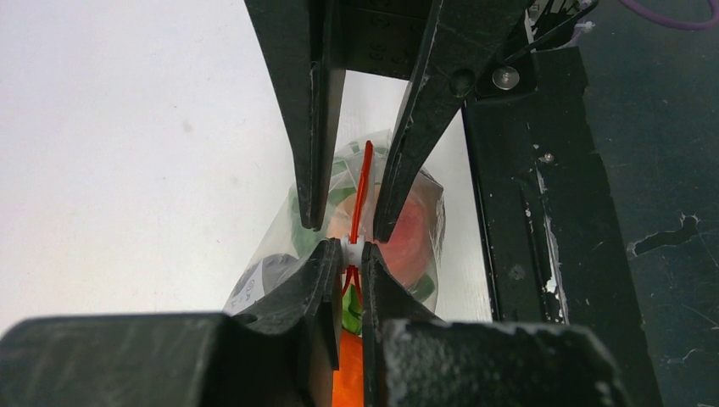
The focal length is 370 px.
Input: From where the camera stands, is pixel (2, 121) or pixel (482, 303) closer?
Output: Between pixel (2, 121) and pixel (482, 303), the one that comes first in depth is pixel (482, 303).
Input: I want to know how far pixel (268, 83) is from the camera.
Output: The camera sees pixel (268, 83) at a depth of 47.7 centimeters.
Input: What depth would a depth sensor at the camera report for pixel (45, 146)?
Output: Seen from the camera, pixel (45, 146) lies at a depth of 50.3 centimeters.
